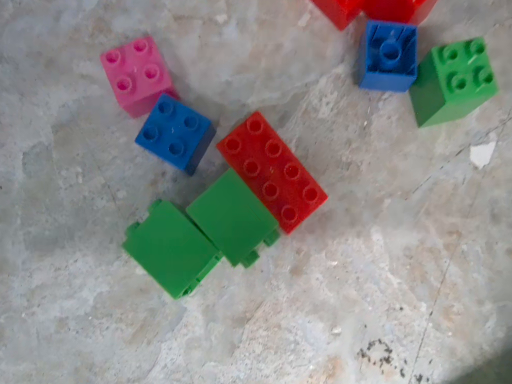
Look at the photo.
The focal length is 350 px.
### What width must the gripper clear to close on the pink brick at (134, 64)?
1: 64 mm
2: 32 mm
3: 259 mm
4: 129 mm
2: 32 mm

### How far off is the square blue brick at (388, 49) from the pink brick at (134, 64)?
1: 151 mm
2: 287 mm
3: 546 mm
1: 151 mm

